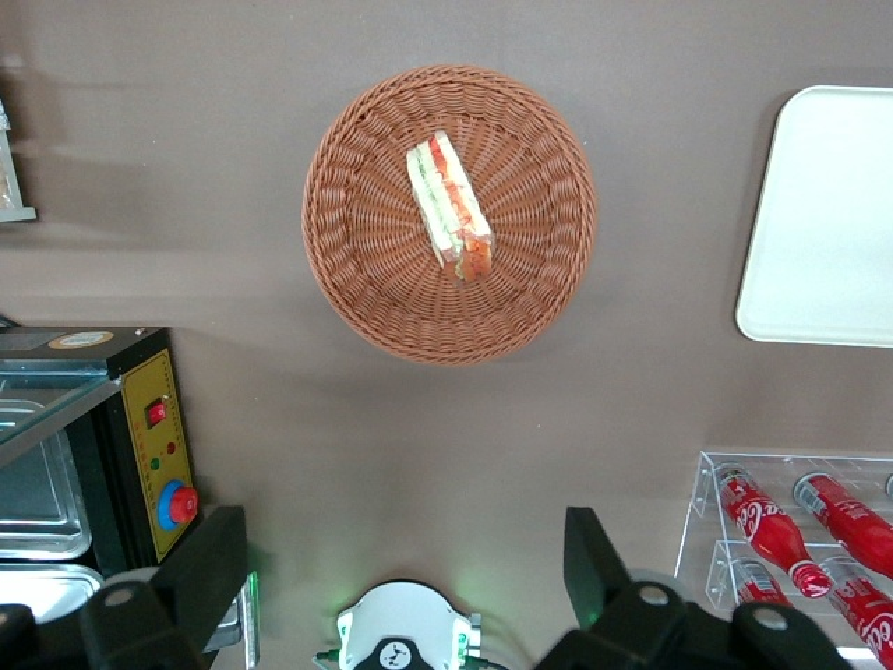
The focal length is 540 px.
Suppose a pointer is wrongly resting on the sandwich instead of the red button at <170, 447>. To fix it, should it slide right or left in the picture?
left

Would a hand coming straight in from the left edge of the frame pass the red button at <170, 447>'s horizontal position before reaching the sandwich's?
yes

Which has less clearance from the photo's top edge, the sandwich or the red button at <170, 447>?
the sandwich

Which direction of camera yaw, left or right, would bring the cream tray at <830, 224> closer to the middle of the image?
right

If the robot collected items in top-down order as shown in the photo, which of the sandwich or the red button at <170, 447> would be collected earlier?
the sandwich

